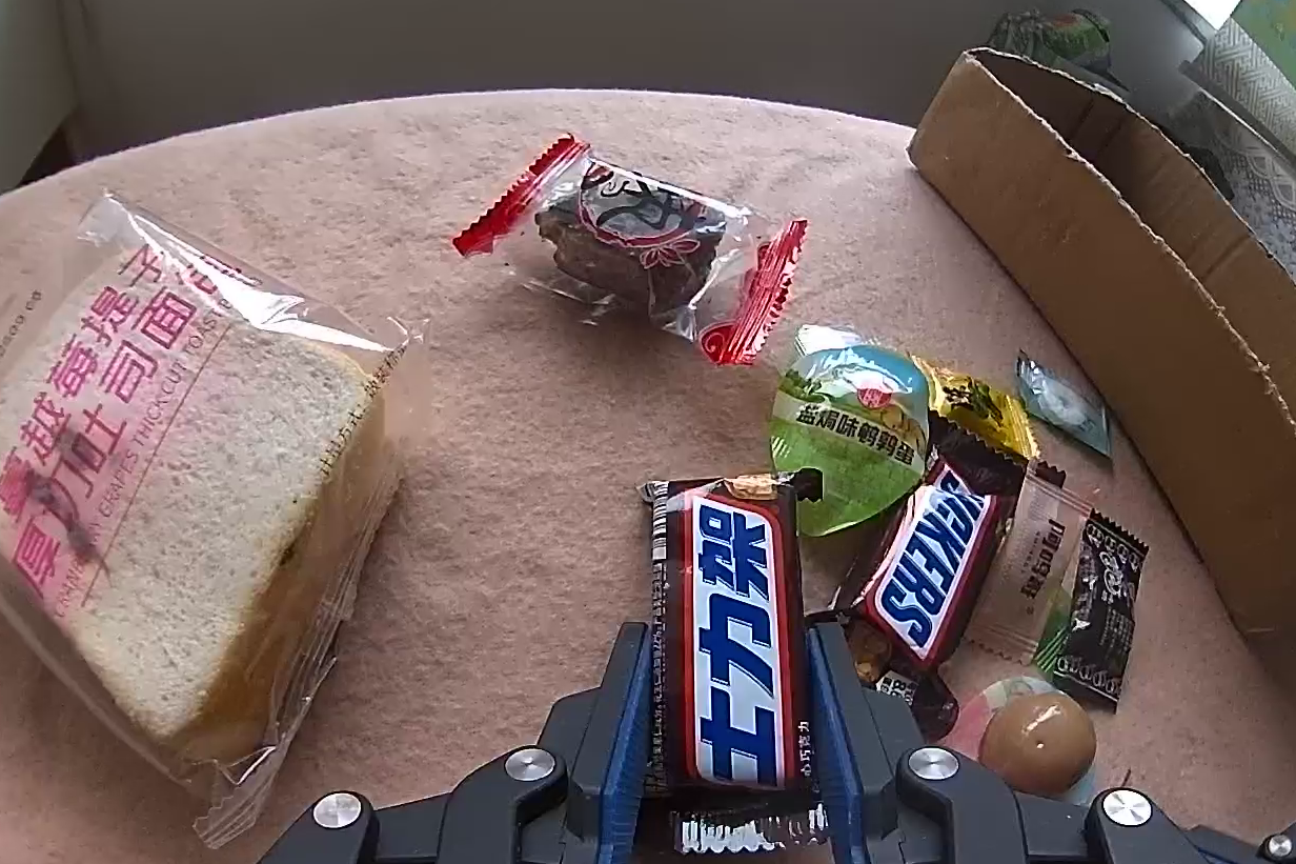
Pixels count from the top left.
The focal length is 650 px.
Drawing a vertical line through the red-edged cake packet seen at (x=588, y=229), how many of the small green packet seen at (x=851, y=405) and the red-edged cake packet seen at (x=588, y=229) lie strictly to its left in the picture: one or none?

none

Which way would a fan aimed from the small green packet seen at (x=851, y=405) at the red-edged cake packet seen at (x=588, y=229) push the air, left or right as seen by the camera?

left

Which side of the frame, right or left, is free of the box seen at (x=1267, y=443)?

left

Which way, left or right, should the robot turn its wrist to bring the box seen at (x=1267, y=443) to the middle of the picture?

right

